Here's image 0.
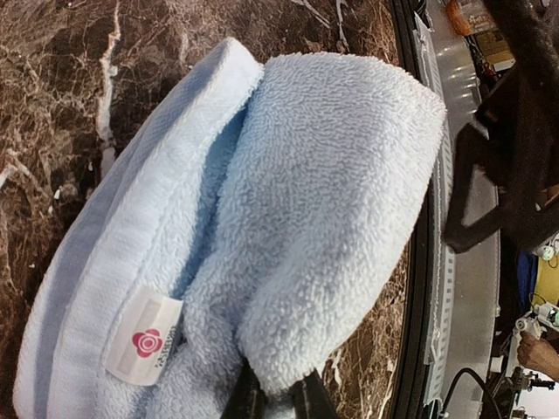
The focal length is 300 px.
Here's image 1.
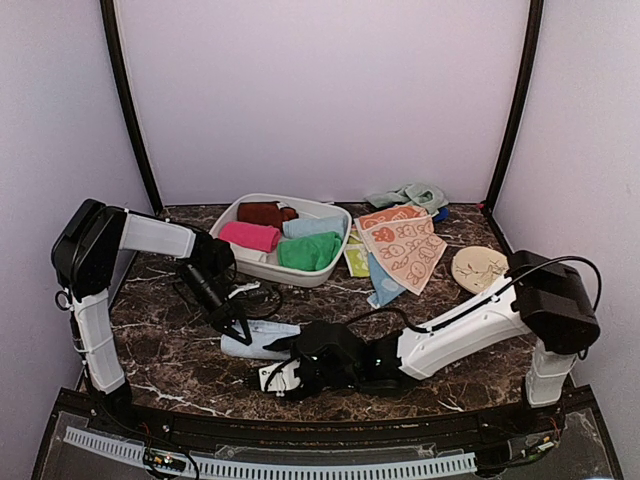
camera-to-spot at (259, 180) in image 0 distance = 3.5 inches
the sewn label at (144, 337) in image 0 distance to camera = 3.0 inches
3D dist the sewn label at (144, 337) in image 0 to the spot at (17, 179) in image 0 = 2.6 inches
